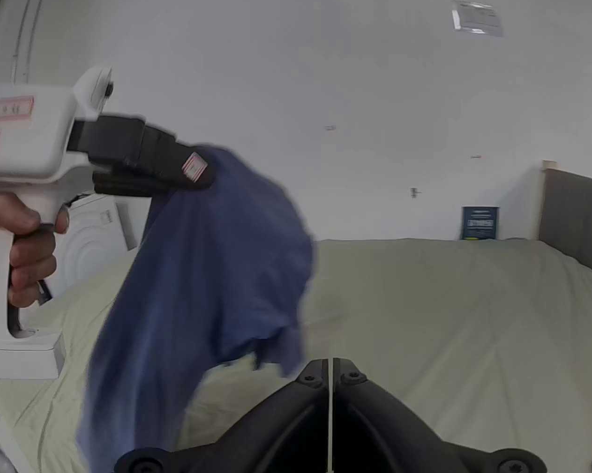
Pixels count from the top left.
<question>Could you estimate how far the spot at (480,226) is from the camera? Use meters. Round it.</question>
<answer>0.97 m</answer>
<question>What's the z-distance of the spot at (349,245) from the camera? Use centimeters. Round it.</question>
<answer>102 cm</answer>
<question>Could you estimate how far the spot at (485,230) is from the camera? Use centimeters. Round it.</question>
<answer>97 cm</answer>
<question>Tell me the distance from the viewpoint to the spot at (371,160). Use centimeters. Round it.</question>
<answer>103 cm</answer>
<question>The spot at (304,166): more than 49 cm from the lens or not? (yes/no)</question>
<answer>yes</answer>
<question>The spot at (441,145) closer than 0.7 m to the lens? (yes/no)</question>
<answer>no</answer>
